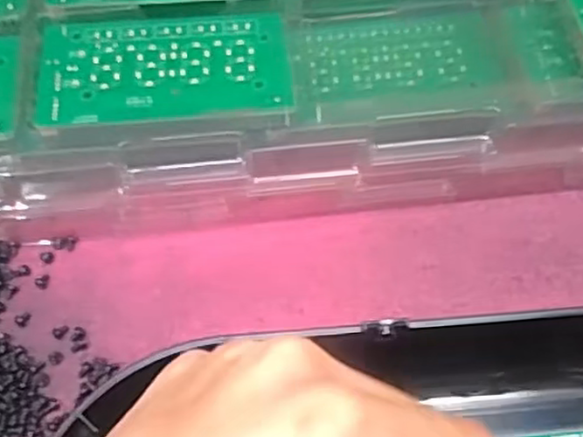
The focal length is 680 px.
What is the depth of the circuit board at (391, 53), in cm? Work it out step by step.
Edge pixels: (307, 65), (494, 47)
Physical span ≈ 8.5 cm
Span in the image = sqrt((494 - 307)^2 + (65 - 47)^2) = 188 px
Distance from the camera = focal length * physical span / span in the image = 680 * 8.5 / 188 = 30.7 cm
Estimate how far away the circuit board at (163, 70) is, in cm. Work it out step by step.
Edge pixels: (38, 76), (288, 61)
Physical span ≈ 10.8 cm
Span in the image = sqrt((288 - 38)^2 + (76 - 61)^2) = 250 px
Distance from the camera = focal length * physical span / span in the image = 680 * 10.8 / 250 = 29.4 cm
